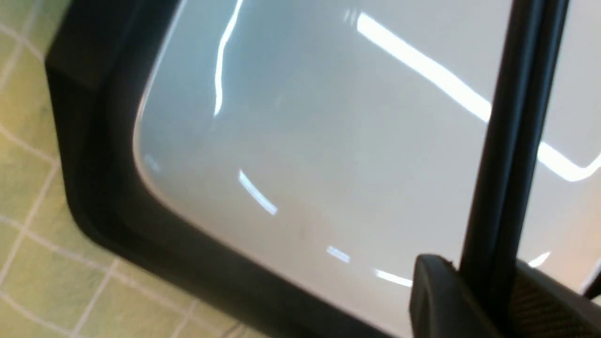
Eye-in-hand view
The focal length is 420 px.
In this image, the depth of the spot at 304,276 is roughly 0.223 metres.
The estimated depth of the spot at 134,306 from the camera is 0.229 metres.
From where the picture was taken, the spot at 443,65 is about 0.207 metres away.
Relative to the camera, the spot at 459,29 sits at a depth of 0.203 metres.
From the lens, the spot at 145,318 is about 0.231 metres away.
Looking through the camera, the spot at 94,309 is about 0.227 metres away.
The distance from the camera to the spot at 463,180 comes out to 0.218 metres.
